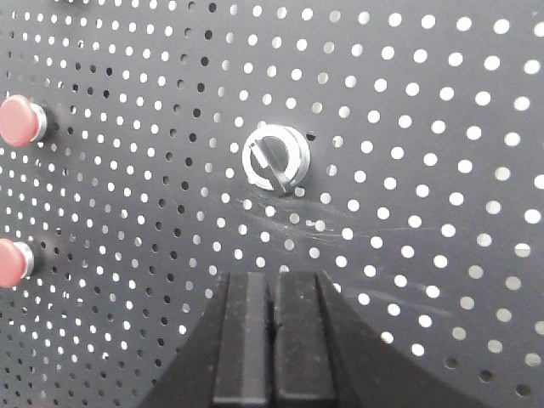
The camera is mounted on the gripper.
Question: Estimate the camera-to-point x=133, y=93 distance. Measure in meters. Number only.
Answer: 0.299

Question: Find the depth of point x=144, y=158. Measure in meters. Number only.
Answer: 0.298

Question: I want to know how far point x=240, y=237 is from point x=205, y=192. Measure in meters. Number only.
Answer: 0.038

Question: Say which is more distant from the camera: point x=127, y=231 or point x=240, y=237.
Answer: point x=127, y=231

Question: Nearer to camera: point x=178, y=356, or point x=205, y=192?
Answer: point x=178, y=356

